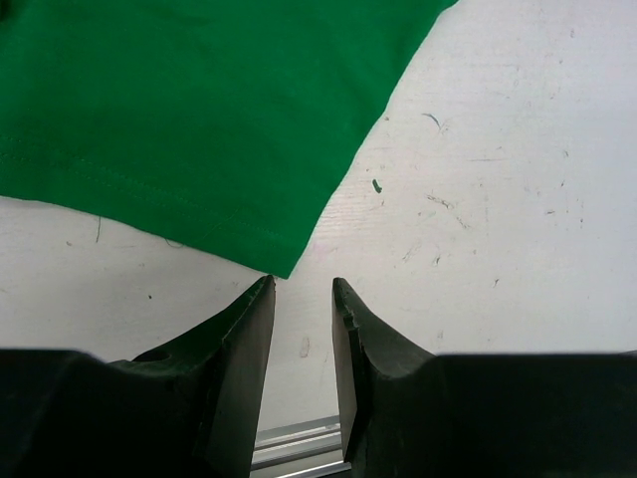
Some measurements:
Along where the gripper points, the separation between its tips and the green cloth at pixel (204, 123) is 7.0 cm.
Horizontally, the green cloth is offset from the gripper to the left.
